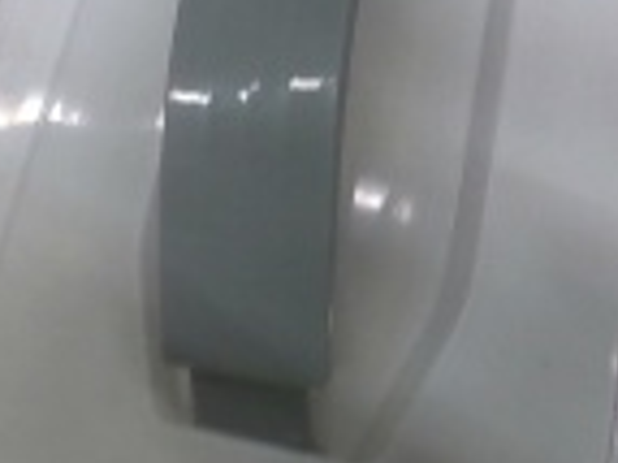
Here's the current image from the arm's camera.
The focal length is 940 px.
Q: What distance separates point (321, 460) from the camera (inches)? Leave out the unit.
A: 5.9
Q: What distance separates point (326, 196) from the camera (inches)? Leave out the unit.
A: 4.8
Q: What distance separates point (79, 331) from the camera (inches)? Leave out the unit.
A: 6.2
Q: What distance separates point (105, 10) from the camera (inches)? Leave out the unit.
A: 7.1
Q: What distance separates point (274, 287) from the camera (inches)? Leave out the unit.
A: 4.9
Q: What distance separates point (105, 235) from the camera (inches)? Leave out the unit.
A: 6.4
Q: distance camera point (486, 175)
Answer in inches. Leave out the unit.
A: 6.5
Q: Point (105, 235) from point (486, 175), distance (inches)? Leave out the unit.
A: 2.6
